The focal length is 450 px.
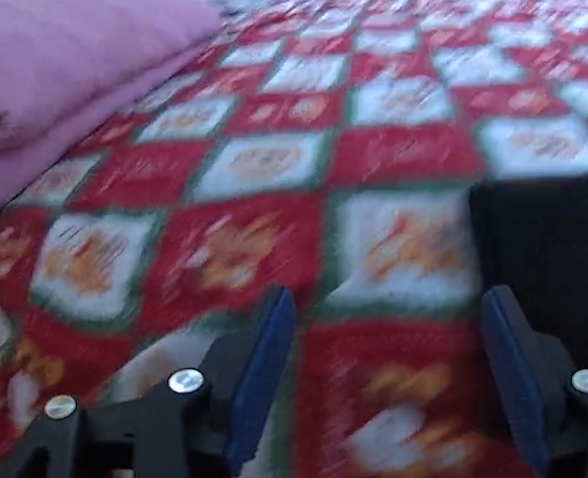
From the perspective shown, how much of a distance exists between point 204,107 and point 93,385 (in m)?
0.294

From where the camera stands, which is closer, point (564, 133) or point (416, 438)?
point (416, 438)

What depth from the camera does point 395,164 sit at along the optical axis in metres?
0.273

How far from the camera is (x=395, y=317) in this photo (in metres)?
0.188

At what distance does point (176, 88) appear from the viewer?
49.3 centimetres

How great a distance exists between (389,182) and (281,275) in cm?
9.0

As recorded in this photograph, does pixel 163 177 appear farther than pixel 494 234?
Yes

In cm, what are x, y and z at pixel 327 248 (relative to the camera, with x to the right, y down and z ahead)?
(1.7, 0.5, 22.6)

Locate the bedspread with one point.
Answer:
(265, 194)

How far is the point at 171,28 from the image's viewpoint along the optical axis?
521mm

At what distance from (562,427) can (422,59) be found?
47.3 cm

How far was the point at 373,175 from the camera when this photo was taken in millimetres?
266

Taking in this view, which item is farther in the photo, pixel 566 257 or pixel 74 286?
pixel 74 286

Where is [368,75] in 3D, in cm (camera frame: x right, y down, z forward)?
(7.4, -16.7, 43.1)

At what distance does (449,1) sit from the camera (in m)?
0.784

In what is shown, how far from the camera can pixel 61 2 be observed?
357 mm

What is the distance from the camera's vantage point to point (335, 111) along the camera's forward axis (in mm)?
358

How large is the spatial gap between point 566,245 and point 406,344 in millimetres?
82
